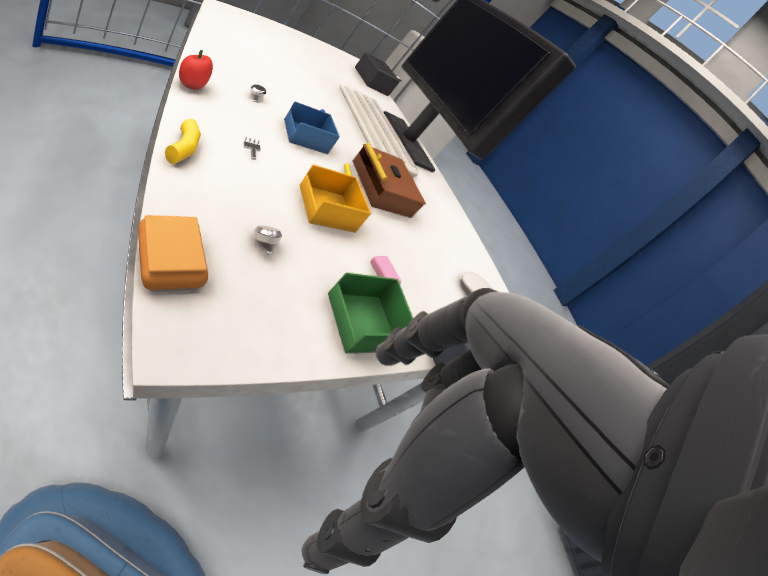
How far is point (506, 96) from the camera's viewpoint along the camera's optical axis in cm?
79.0

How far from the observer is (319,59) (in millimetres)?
1185

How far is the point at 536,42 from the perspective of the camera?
72.3 centimetres

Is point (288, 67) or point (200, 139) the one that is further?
point (288, 67)

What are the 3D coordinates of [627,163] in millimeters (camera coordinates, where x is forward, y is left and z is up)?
(3021, -2542, 1300)

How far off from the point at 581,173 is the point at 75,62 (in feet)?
15.037

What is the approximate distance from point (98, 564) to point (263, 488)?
678 mm

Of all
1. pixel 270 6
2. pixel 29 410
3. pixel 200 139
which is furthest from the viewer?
pixel 270 6

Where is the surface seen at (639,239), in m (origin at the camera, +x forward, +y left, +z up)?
(2.812, -2.423, 0.460)

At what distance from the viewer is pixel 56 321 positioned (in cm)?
78.8

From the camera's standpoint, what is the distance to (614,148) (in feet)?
10.260

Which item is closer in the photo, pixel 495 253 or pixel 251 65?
pixel 251 65

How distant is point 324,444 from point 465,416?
1211 mm

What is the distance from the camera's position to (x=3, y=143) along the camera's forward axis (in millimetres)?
842

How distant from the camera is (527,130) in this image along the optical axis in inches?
156.61

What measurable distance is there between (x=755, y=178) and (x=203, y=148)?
4.023 metres

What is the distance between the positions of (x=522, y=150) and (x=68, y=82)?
4.502 m

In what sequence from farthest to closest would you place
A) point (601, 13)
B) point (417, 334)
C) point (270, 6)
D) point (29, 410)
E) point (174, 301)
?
point (601, 13) > point (270, 6) > point (29, 410) > point (174, 301) > point (417, 334)

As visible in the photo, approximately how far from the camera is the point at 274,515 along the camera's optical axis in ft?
2.970

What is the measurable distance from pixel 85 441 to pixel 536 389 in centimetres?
112.1

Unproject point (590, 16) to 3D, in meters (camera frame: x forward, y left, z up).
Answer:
(3.097, -2.591, 3.407)

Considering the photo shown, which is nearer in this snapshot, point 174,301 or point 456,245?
point 174,301

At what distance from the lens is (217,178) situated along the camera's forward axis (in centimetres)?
52.5
